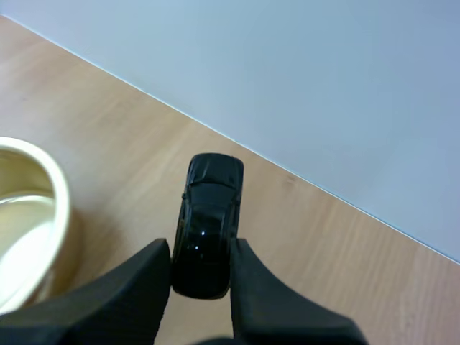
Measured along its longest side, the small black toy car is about 0.07 m.
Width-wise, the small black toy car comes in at 0.03 m.
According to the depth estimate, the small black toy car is 0.12 m from the camera.
